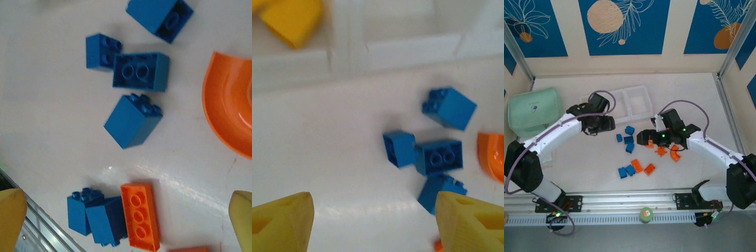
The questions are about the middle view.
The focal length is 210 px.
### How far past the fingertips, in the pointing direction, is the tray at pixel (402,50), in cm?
12 cm.

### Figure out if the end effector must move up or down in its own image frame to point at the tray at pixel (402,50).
Up.

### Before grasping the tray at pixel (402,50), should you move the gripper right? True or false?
True.

